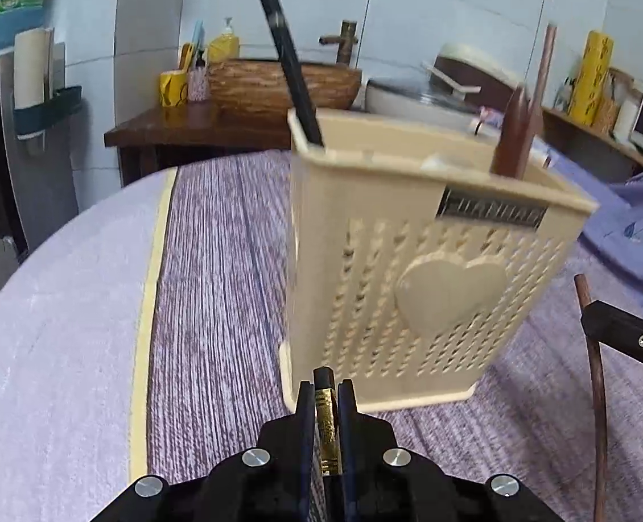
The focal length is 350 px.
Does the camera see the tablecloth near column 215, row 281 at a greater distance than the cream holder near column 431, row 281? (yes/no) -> Yes.
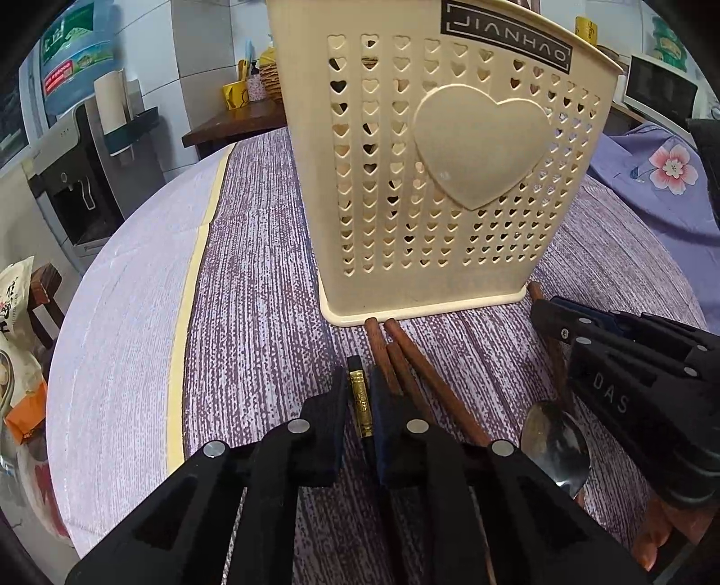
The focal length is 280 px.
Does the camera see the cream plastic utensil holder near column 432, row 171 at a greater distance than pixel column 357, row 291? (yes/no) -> No.
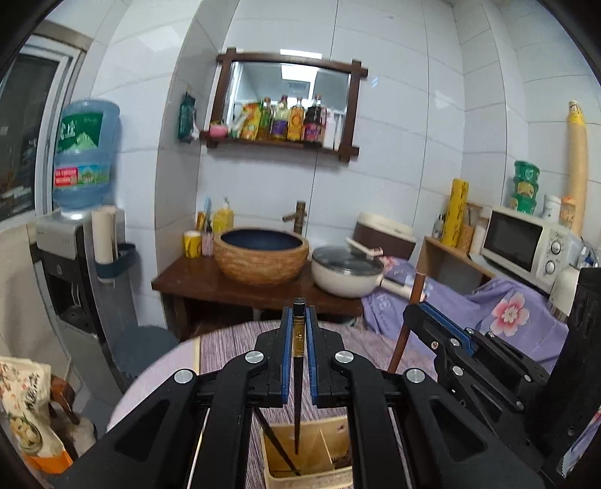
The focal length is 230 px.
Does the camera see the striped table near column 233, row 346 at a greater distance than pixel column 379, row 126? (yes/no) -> No.
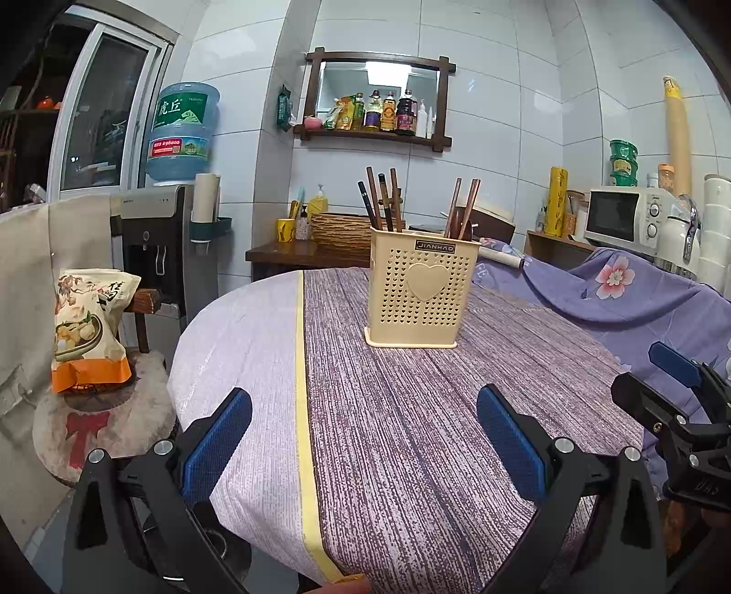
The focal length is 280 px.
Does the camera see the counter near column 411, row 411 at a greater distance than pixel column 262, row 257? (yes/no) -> No.
